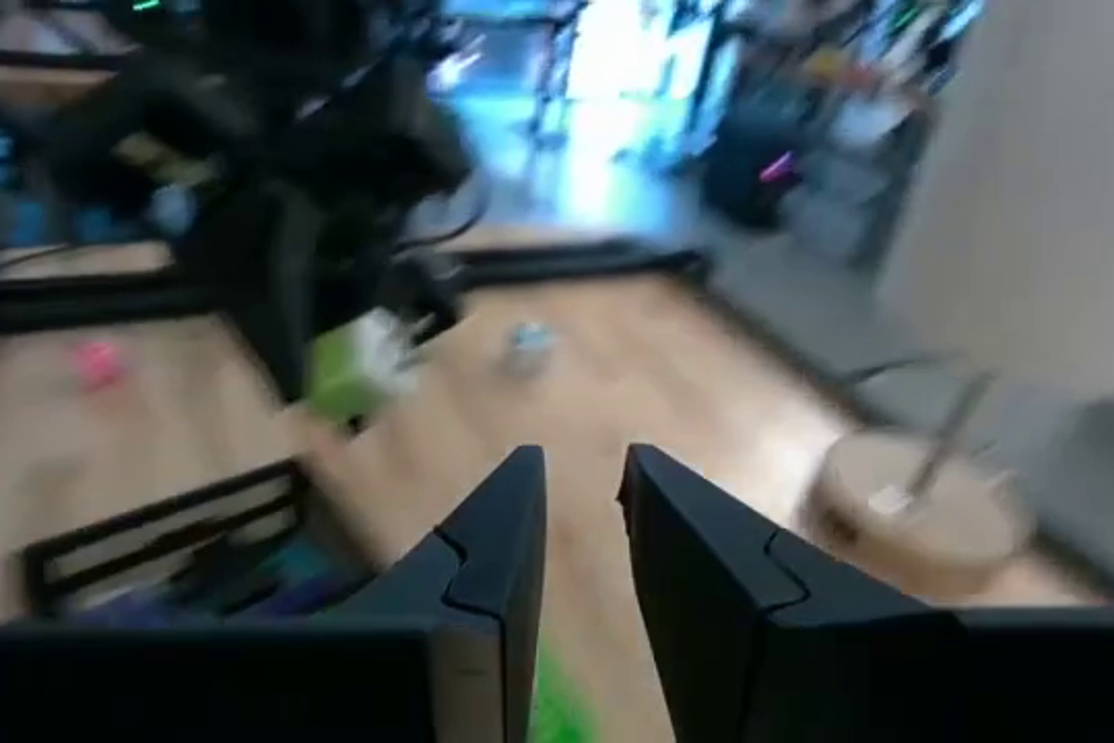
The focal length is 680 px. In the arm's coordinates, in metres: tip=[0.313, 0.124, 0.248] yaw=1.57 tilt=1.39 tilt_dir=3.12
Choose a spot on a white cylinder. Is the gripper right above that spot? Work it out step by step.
White cylinder: at (1040, 277)
Going straight down, the gripper lands: below the picture
Offset right in the picture ≈ 0.256 m
Offset up in the picture ≈ 0.234 m
Picture right, in the arm's axes = (cos(yaw), sin(yaw)) = (cos(1.57), sin(1.57)) = (0.001, 1.000)
Picture up, in the arm's axes = (-sin(yaw), cos(yaw)) = (-1.000, 0.001)
Move = offset right × picture right + offset up × picture up = 0.256 × (0.001, 1.000) + 0.234 × (-1.000, 0.001) = (-0.234, 0.256) m
Goal = tip + move = (0.313, 0.124) + (-0.234, 0.256) = (0.079, 0.380) m
Length of the move = √((-0.234)² + 0.256²) = 0.347 m
Lined up (within 0.02 m)? 0.347 ≥ 0.02, so no
